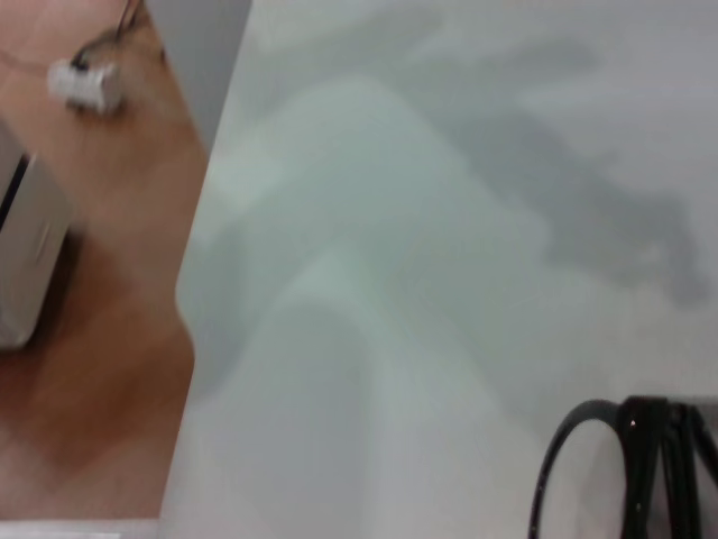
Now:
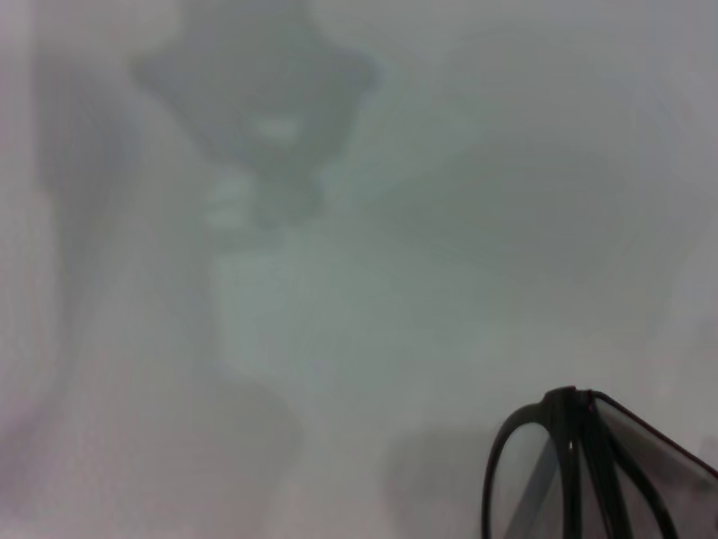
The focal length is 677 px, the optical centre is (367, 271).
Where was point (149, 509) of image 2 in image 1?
out of view
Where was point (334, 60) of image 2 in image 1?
[479, 247]
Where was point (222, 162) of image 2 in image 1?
[426, 330]
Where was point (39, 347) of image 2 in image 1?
[348, 468]
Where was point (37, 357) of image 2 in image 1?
[348, 474]
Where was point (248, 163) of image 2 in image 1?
[442, 326]
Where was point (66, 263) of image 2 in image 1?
[350, 413]
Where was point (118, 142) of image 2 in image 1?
[361, 333]
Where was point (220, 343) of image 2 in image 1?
[455, 445]
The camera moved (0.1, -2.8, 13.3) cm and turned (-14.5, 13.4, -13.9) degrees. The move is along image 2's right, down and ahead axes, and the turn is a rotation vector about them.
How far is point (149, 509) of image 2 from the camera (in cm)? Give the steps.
Same point in image 1: out of view, so can't triangulate
Depth by eye ≈ 22.2 cm
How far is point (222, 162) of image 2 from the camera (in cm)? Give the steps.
Same point in image 1: (426, 330)
Lens distortion: small
With the camera's turn undone = (426, 330) rotated by (14.5, -13.4, 13.9) degrees = (272, 151)
Parallax in x = 272 - 222 = 50 px
Pixels from centre = 272 - 367 = -95 px
Depth = (focal length × move right - pixels from centre × move ahead) / parallax = (677 × 0.1 - (-95) × 13.3) / 50 = (67.7 - (-1263.5)) / 50 = 1331.2 / 50 = 26.6 cm
